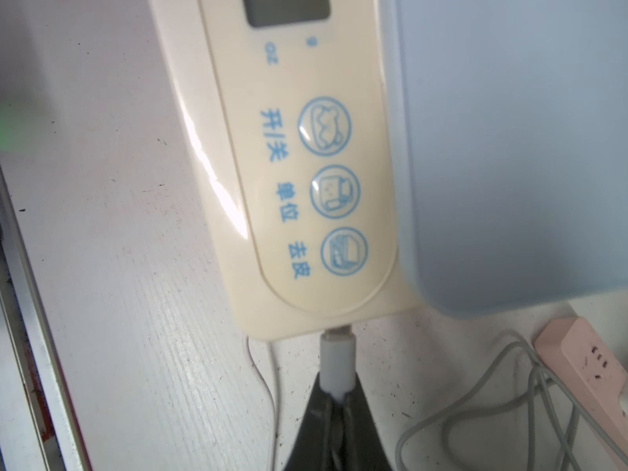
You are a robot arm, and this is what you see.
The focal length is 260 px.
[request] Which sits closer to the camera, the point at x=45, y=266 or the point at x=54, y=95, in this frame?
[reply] The point at x=45, y=266.
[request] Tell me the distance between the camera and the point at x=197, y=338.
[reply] 8.4 inches.
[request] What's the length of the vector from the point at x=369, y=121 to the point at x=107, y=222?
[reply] 9.9 inches.
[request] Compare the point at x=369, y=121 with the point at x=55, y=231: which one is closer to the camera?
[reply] The point at x=369, y=121.
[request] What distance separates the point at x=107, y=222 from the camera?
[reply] 9.1 inches.
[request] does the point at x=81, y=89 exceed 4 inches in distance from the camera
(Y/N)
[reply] Y.
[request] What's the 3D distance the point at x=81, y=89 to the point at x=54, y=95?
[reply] 0.9 inches.
